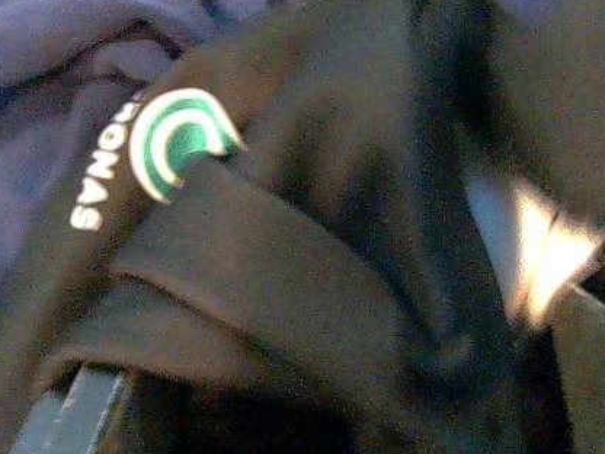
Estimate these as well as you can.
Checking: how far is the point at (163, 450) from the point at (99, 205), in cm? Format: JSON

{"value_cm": 4.9}

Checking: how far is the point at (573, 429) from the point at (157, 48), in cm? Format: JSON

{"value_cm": 17.8}

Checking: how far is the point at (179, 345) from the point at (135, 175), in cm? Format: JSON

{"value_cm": 4.8}

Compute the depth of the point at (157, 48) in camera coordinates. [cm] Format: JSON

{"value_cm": 21.0}

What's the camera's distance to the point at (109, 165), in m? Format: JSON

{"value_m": 0.113}

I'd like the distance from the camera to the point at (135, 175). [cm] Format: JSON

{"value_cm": 11.3}

